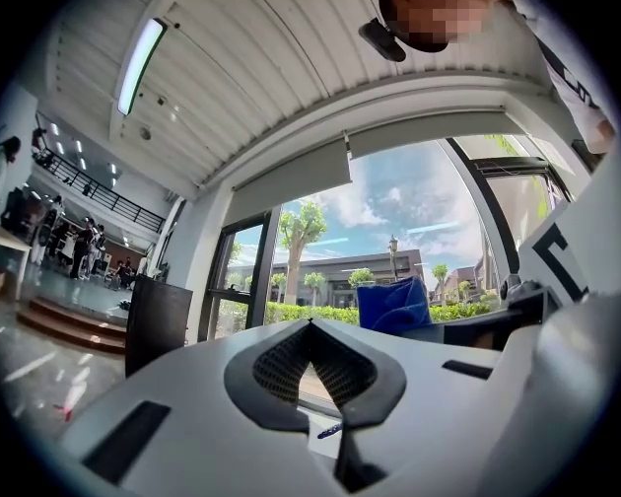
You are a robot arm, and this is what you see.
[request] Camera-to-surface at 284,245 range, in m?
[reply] roughly 1.5 metres
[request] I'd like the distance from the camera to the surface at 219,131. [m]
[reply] roughly 1.5 metres
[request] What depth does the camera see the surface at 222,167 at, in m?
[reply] roughly 2.0 metres
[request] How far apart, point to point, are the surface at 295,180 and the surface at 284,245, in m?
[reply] roughly 0.7 metres
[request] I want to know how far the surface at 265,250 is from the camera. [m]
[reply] roughly 1.3 metres
